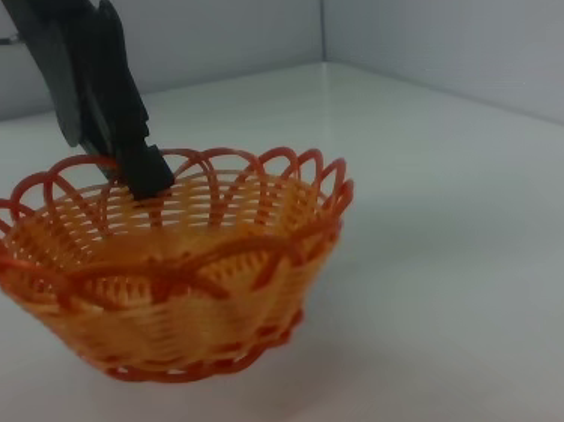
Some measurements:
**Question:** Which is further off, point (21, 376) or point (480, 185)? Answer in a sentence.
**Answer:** Point (480, 185) is more distant.

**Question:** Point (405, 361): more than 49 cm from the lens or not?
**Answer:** No.

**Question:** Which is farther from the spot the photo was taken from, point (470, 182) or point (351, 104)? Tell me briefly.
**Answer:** Farther: point (351, 104)

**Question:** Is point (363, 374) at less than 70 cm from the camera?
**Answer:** Yes.

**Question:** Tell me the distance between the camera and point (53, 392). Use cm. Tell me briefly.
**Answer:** About 38 cm.

